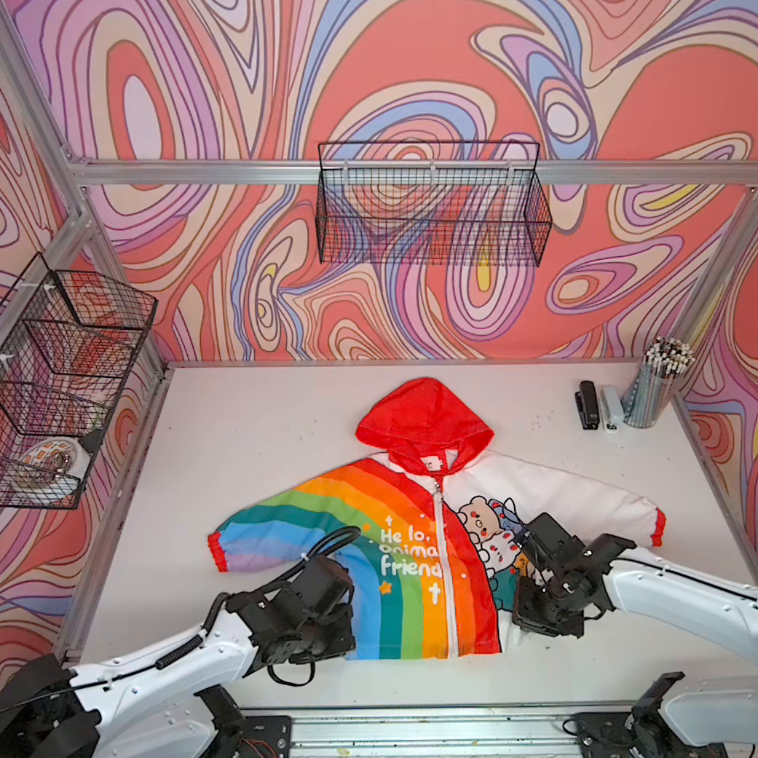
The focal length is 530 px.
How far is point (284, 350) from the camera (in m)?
1.235
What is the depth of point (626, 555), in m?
0.616
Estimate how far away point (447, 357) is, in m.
1.261
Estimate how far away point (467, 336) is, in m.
1.220
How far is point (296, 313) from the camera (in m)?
1.168
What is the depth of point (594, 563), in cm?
62.9
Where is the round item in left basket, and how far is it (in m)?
(55, 464), 0.720 m
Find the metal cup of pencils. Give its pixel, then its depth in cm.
(645, 394), 104.7 cm
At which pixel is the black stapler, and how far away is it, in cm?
(586, 398), 111.4 cm
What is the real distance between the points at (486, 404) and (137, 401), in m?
0.771
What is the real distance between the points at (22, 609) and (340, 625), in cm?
49.6
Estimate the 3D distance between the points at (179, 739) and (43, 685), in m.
0.208
